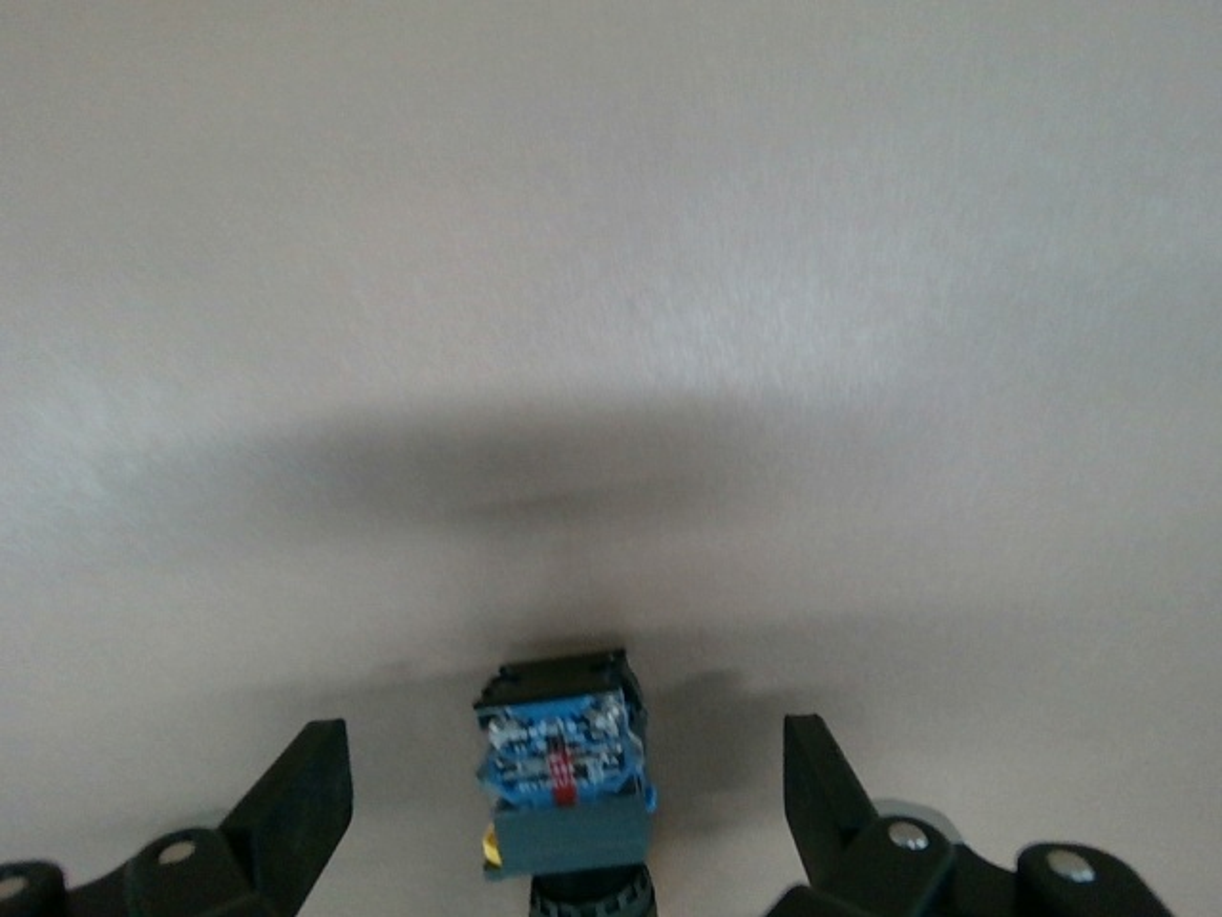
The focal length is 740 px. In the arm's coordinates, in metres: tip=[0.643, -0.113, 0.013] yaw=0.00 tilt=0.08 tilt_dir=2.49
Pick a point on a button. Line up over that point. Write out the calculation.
Button: at (558, 774)
Where the gripper would land: (566, 730)
Offset right in the image ≈ -0.001 m
Offset up in the image ≈ -0.005 m
Image right, in the arm's axes = (cos(yaw), sin(yaw)) = (cos(0.00), sin(0.00)) = (1.000, 0.000)
Image up, in the arm's axes = (-sin(yaw), cos(yaw)) = (0.000, 1.000)
Move = offset right * image right + offset up * image up = -0.001 * (1.000, 0.000) + (-0.005) * (0.000, 1.000) = (-0.001, -0.005) m
Goal = tip + move = (0.643, -0.113) + (-0.001, -0.005) = (0.642, -0.118) m
Distance to move = sqrt((-0.001)^2 + (-0.005)^2) = 0.005 m
Lined up before the move (within 0.02 m)? 0.005 < 0.02, so yes
